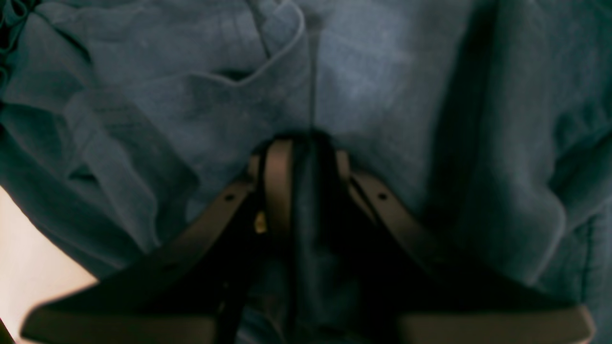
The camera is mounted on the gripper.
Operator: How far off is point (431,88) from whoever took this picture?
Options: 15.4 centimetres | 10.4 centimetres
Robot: 10.4 centimetres
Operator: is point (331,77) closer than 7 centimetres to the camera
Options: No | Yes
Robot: No
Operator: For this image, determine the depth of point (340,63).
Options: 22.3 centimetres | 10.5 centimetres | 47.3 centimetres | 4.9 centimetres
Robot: 10.5 centimetres
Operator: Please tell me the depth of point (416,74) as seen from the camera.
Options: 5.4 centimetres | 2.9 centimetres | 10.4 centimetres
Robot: 10.4 centimetres
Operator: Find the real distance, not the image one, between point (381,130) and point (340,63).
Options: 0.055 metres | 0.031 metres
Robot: 0.031 metres
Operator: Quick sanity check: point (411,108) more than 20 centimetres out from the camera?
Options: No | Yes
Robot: No
